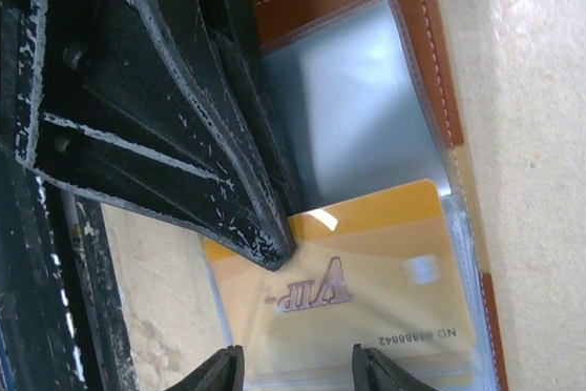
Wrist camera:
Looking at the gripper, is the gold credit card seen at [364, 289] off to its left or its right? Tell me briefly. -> Right!
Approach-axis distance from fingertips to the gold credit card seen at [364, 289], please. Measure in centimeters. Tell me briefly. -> Close to 1.8 cm.
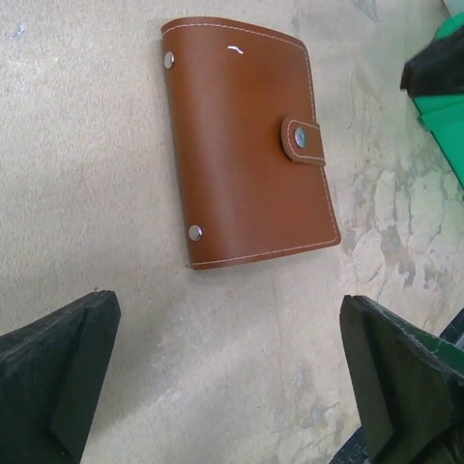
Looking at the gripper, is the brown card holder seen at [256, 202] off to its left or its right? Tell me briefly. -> Right!
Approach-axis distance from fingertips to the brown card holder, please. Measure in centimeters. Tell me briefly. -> Close to 4.9 cm.
